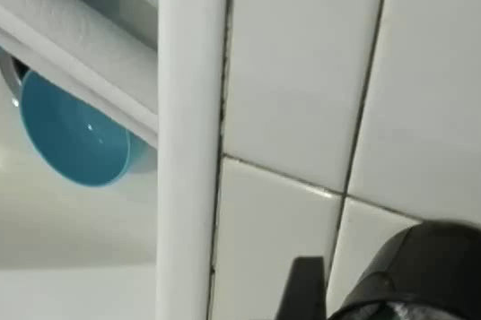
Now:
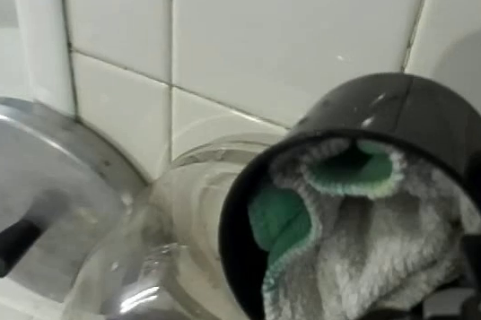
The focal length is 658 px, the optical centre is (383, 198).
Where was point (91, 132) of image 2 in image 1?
out of view
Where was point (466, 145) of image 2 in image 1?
moved
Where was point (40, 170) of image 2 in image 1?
out of view
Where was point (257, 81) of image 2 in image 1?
out of view
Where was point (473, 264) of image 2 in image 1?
on the gripper
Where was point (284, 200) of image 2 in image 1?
moved
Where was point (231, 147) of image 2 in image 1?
out of view
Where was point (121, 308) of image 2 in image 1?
out of view
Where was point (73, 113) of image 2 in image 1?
out of view
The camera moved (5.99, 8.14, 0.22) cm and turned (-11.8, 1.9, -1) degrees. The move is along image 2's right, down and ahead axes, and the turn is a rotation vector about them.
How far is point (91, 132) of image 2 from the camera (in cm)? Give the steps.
In image 1: out of view, so can't triangulate
Depth ≈ 36.9 cm
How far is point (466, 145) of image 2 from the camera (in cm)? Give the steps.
In image 1: it moved, so can't triangulate
Depth ≈ 17.8 cm
